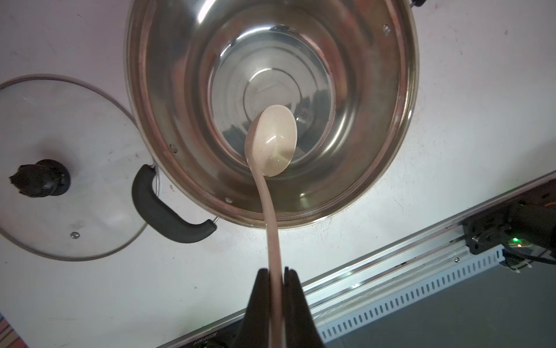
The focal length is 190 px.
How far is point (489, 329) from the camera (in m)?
0.41
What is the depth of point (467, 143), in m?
0.33
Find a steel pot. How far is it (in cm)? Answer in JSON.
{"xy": [221, 58], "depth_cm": 25.9}
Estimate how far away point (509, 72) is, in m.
0.32
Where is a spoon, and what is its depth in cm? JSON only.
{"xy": [271, 140], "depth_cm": 25.8}
